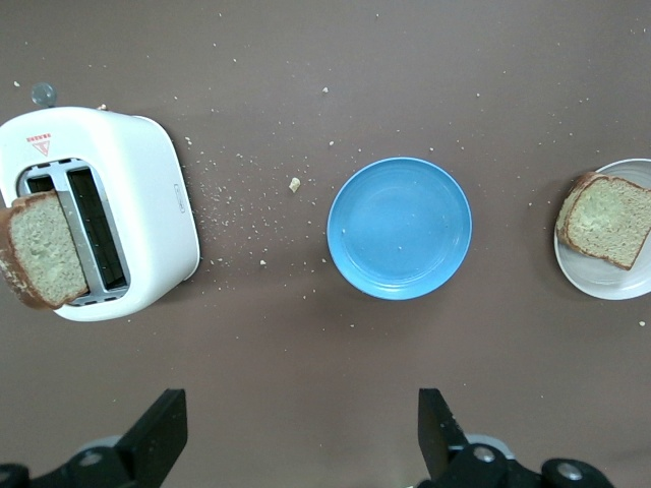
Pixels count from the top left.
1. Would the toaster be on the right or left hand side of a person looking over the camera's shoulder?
left
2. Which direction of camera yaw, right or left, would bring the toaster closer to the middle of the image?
left
